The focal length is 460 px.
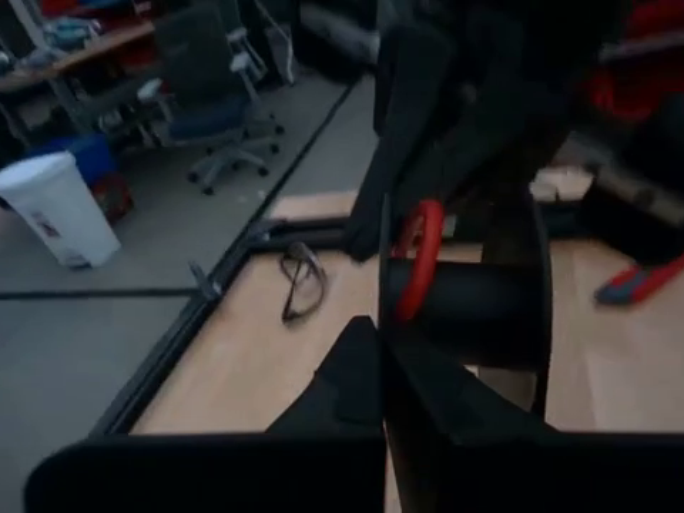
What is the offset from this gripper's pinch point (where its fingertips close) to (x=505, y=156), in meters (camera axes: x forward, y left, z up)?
(0.045, -0.044, 0.054)

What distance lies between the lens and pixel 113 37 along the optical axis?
10.453ft

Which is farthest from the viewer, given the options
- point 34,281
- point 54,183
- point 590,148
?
point 34,281

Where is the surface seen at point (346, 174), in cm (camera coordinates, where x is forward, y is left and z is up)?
(269.1, -2.9, 47.5)

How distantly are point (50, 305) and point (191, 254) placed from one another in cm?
78.1

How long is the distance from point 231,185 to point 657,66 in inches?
91.68

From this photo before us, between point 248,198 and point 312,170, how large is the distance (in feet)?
1.425

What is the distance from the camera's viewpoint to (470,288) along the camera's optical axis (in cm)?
11.4

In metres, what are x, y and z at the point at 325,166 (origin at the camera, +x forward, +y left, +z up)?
(2.867, 0.101, 0.560)

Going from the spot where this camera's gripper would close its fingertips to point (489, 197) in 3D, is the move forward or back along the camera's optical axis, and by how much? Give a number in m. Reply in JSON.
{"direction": "forward", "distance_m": 0.063}

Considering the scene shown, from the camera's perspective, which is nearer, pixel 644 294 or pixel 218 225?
pixel 644 294

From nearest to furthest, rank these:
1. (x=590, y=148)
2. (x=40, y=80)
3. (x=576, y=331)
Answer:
(x=590, y=148) < (x=576, y=331) < (x=40, y=80)

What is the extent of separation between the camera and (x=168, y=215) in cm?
291.2

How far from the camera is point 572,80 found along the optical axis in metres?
0.141

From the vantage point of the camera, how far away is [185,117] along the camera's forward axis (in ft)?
9.802

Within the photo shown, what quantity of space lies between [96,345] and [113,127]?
6.903ft

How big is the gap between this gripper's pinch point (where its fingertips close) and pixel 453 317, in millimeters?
18

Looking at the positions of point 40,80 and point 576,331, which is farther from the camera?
point 40,80

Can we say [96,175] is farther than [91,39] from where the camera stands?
No

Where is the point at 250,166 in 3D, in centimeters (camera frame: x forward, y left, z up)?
(322.6, 64.1, 63.0)

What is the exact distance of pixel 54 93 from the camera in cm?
312.6

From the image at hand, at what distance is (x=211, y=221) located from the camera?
2.671m

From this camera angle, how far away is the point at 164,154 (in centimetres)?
397.3

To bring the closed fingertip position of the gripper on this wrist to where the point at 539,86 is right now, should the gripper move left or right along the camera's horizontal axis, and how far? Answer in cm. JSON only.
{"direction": "right", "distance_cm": 5.1}

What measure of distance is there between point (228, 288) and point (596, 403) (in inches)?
19.47

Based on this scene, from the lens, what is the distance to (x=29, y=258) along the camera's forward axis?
2955mm

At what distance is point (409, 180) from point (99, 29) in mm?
4020
